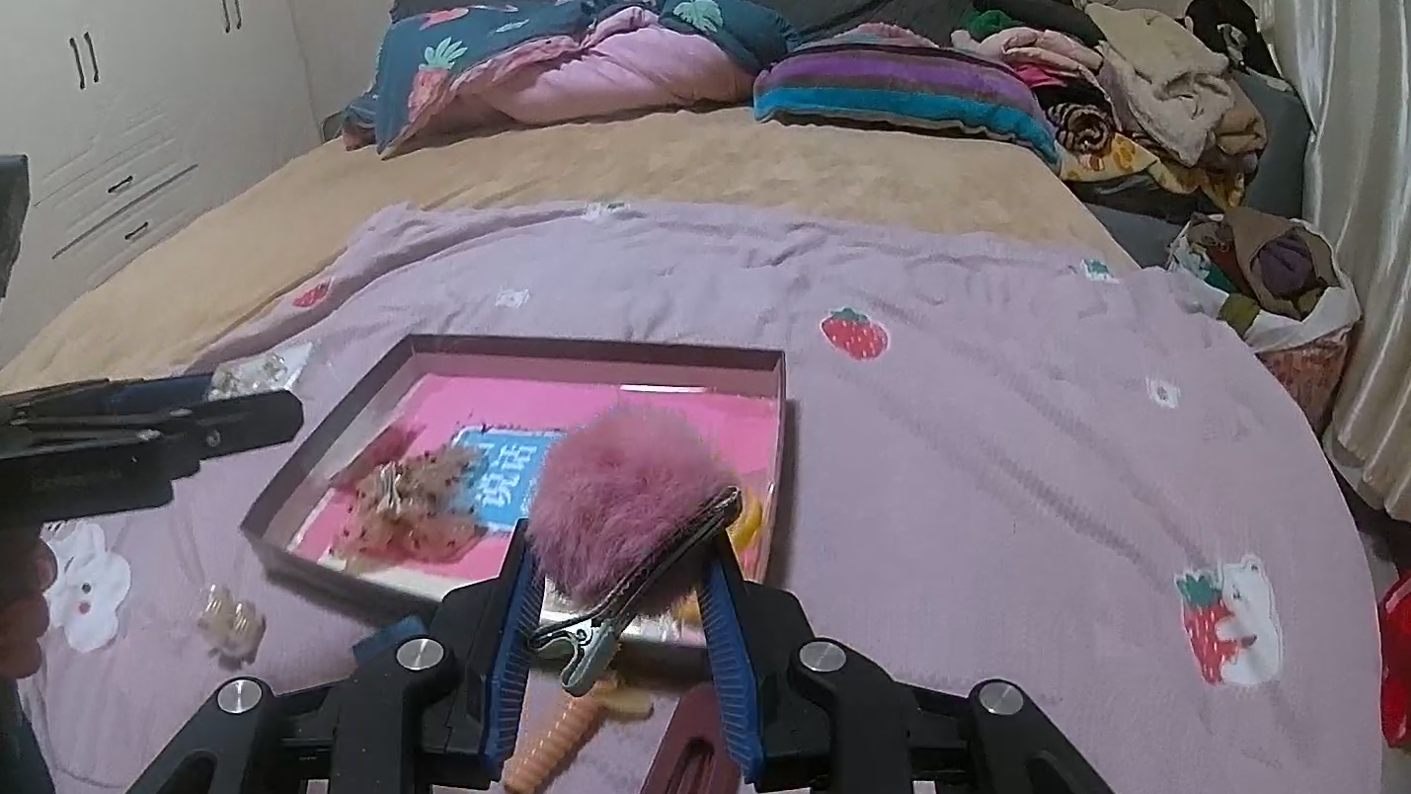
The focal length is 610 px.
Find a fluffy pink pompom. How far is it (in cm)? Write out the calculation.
Position in the image: (622, 483)
Endpoints: (537, 554), (691, 425)
Span in pixels = sqrt((691 - 537)**2 + (554 - 425)**2) = 201 px
Physical span ~ 3.5 cm
Depth = focal length * physical span / span in pixels = 610 * 3.5 / 201 = 10.6 cm
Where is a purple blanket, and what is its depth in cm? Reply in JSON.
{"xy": [1066, 488], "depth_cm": 29.8}
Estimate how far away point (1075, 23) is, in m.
1.10
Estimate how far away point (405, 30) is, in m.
1.28
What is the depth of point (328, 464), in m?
0.40
